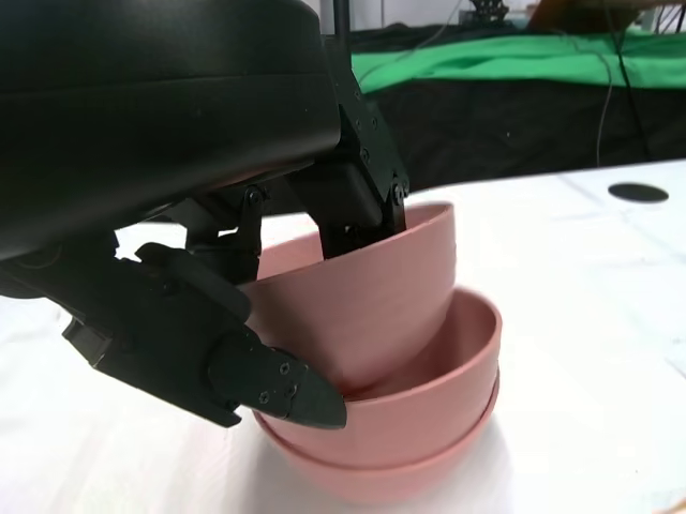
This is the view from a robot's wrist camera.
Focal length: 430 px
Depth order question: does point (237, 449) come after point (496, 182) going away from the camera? No.
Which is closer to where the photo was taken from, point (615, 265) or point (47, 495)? Point (47, 495).
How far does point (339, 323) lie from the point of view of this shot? Approximately 13.2 centimeters.
